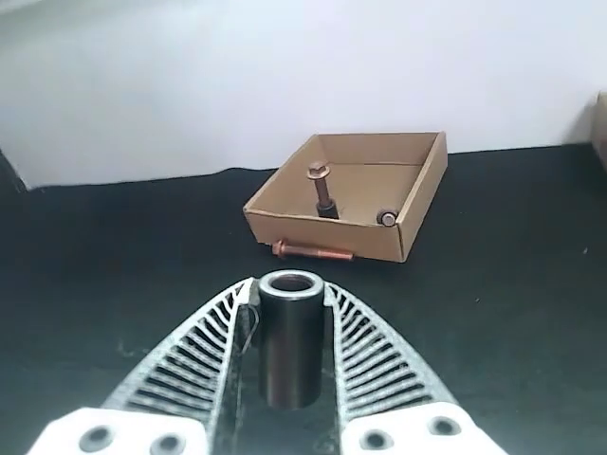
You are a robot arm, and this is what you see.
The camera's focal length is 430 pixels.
Q1. Longest side of the dark metal sleeve @ x=291, y=294 — how long? Report lengths in millimeters.
A1. 41 millimeters

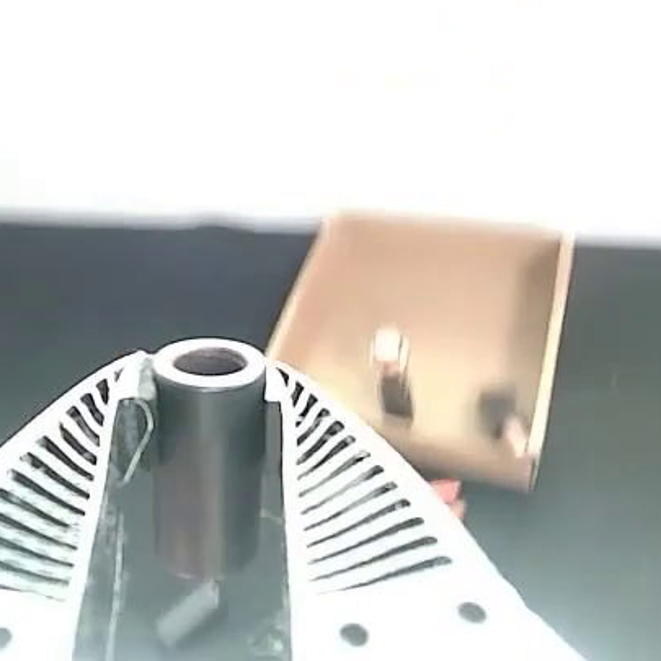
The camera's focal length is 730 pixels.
Q2. Longest side of the dark cylindrical metal sleeve — how long? Report lengths in millimeters.
A2. 42 millimeters

